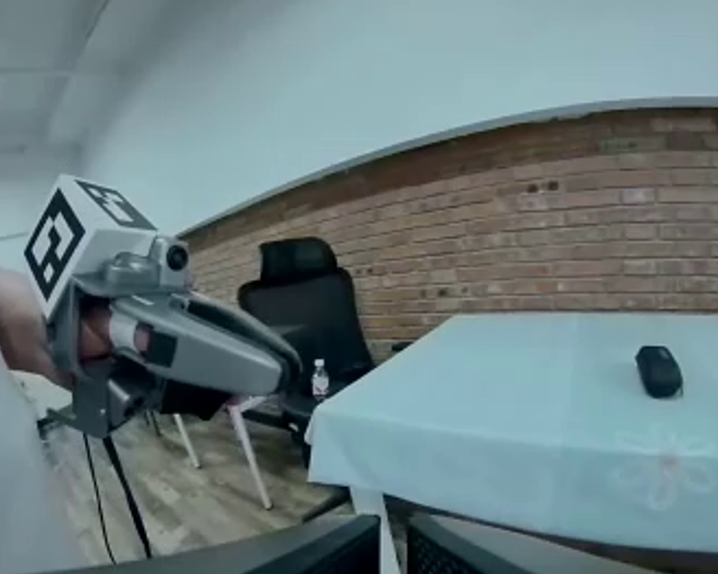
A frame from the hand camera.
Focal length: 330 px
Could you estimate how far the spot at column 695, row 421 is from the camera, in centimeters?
30.7
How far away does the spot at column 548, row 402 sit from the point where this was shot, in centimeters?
46.9
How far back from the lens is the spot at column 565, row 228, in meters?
0.989
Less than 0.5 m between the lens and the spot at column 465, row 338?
no
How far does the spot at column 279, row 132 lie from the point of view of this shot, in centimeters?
150.6
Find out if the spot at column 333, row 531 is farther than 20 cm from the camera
no
